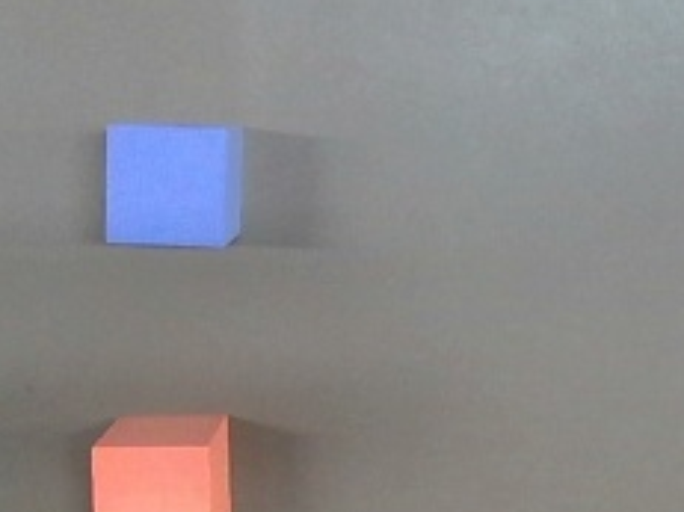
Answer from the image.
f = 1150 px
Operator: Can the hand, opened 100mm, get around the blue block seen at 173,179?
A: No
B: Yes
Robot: B
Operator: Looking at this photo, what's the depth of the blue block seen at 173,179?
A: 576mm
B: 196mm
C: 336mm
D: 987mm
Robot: A
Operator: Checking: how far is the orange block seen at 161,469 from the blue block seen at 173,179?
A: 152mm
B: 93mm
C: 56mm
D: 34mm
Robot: A
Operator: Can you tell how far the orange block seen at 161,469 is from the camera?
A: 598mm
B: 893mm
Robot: A
